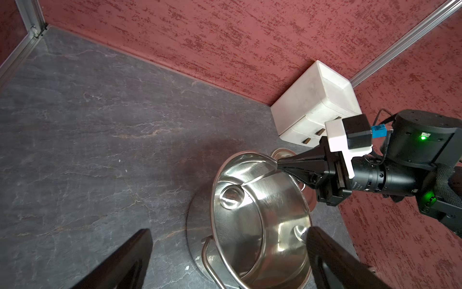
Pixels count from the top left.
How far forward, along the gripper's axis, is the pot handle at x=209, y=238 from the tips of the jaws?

about 0.112 meters

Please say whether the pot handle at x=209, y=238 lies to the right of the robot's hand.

nope

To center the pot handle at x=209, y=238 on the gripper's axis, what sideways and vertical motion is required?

left: 0.033 meters and down: 0.165 meters

